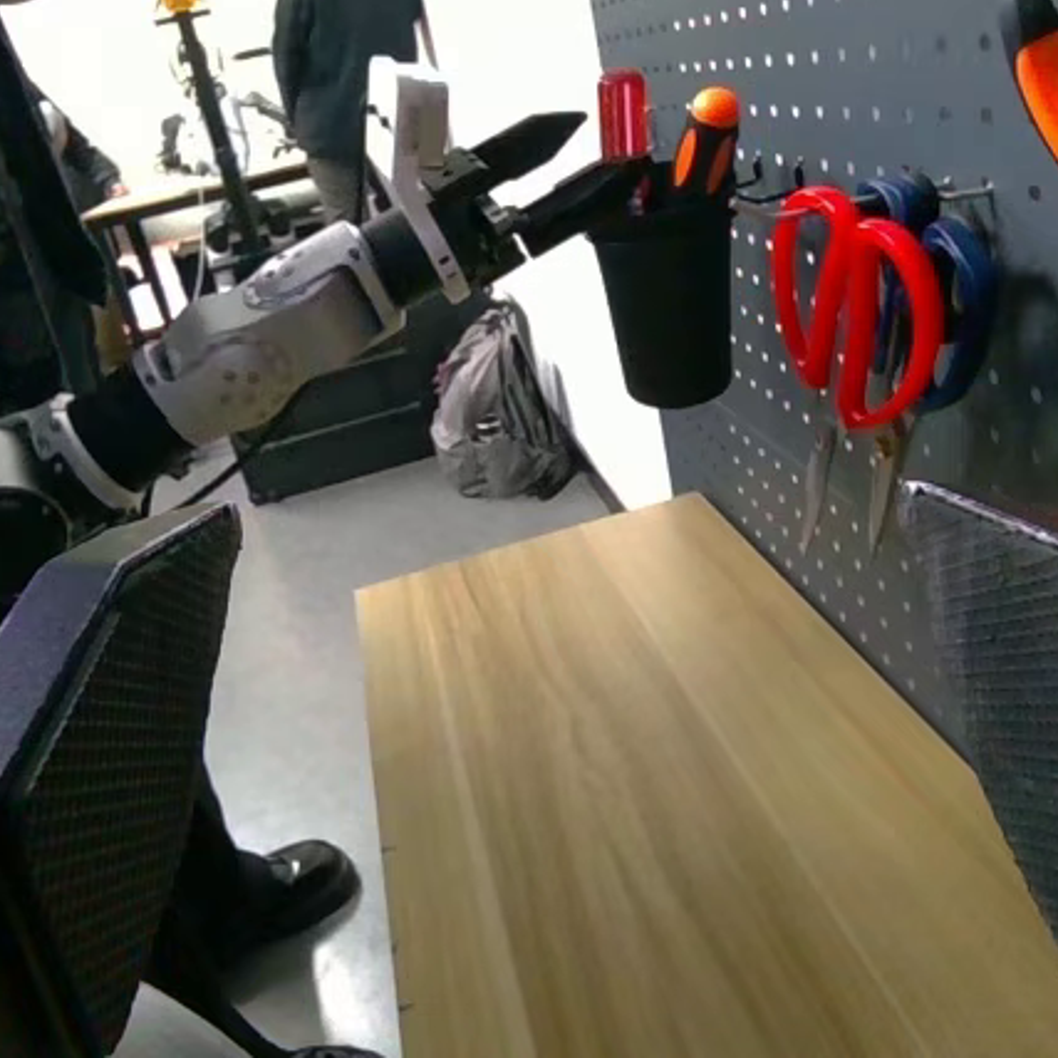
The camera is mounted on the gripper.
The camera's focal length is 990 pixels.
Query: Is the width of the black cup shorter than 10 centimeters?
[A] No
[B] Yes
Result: B
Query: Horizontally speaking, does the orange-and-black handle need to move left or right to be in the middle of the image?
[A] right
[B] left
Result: B
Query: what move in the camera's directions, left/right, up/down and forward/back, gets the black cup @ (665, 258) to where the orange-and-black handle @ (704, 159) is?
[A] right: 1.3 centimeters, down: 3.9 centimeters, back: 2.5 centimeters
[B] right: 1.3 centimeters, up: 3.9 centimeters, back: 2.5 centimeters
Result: B
